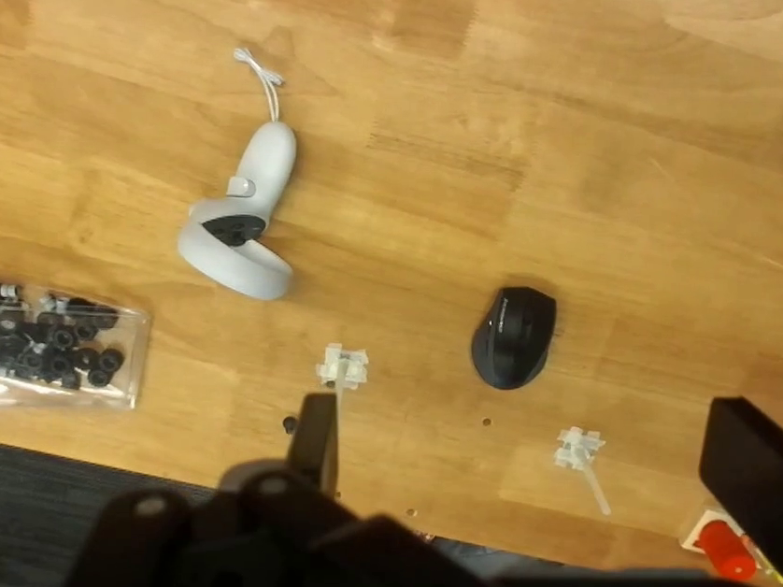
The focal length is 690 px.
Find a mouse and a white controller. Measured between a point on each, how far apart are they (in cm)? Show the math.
Mouse: pixel (515, 338), depth: about 61.3 cm
White controller: pixel (263, 188), depth: about 54.5 cm
Difference in the image plane: about 24.5 cm
Depth difference = 61.3 - 54.5 = 6.8 cm
Straight-line distance = sqrt(difference in the image plane^2 + depth difference^2) = sqrt(24.5^2 + 6.8^2) = 25.4 cm
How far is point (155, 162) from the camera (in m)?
0.56
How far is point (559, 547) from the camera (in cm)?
74.8
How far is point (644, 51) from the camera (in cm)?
53.5
